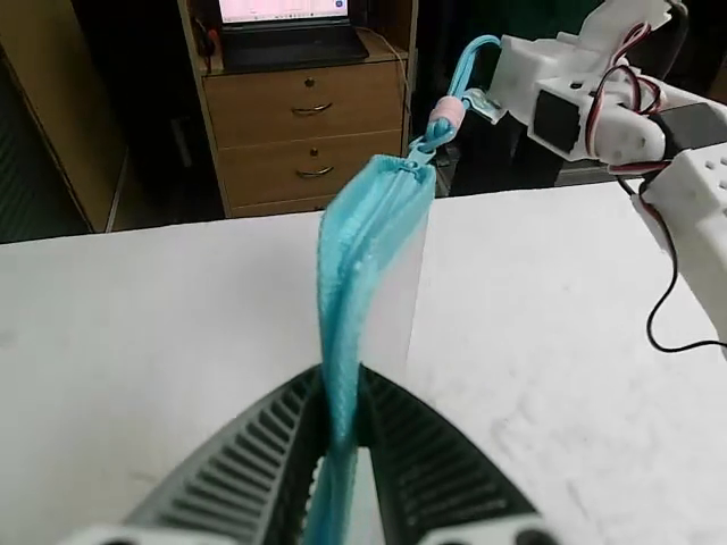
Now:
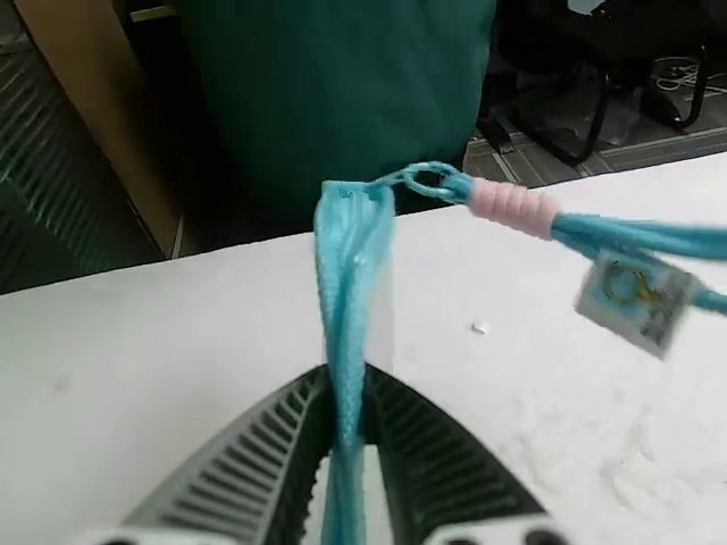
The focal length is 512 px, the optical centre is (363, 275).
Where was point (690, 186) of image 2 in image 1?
[589, 225]
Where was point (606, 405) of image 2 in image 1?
[504, 389]
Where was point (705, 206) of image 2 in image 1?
[599, 241]
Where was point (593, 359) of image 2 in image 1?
[498, 353]
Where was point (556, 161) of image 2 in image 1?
hidden
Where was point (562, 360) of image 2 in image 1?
[474, 352]
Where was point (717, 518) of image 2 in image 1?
[581, 477]
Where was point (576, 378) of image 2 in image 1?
[483, 366]
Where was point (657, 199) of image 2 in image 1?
[562, 232]
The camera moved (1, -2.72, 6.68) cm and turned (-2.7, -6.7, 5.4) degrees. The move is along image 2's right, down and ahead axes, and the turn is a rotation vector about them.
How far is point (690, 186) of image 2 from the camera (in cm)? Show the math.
In image 1: (589, 225)
Lens distortion: small
Corrected for the turn = (589, 225) rotated by (2.7, 6.7, -5.4) degrees = (659, 171)
Disparity in x = 659 − 690 = -31 px
Pixels from centre = 659 − 363 = 296 px
Depth = (focal length × move right − pixels from centre × move ahead) ÷ disparity = (512 × 1 − 296 × 6.68) ÷ (-31) = (512 − 1977.28) ÷ (-31) = -1465.28 ÷ (-31) = 47.3 cm
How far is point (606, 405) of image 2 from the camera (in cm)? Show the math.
In image 1: (504, 389)
Lens distortion: small
Corrected for the turn = (504, 389) rotated by (2.7, 6.7, -5.4) degrees = (579, 351)
Disparity in y = 351 − 405 = -54 px
Pixels from centre = 351 − 275 = 76 px
Depth = (focal length × move down − pixels from centre × move ahead) ÷ disparity = (512 × (-2.72) − 76 × 6.68) ÷ (-54) = (-1392.64 − 507.68) ÷ (-54) = -1900.32 ÷ (-54) = 35.2 cm
